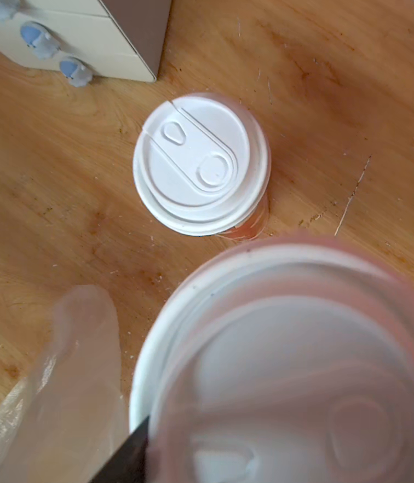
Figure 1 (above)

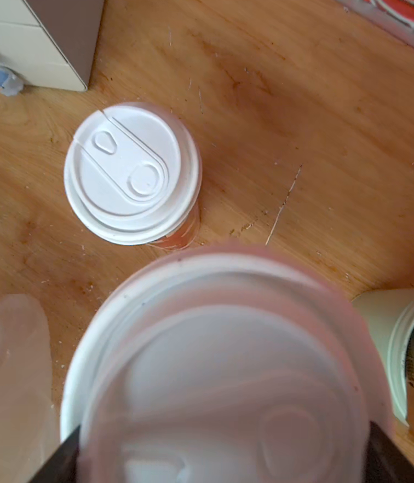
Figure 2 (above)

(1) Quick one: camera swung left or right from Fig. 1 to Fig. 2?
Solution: right
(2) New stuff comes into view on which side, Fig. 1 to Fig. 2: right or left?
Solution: right
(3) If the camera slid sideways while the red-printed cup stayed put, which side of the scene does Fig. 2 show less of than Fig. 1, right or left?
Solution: left
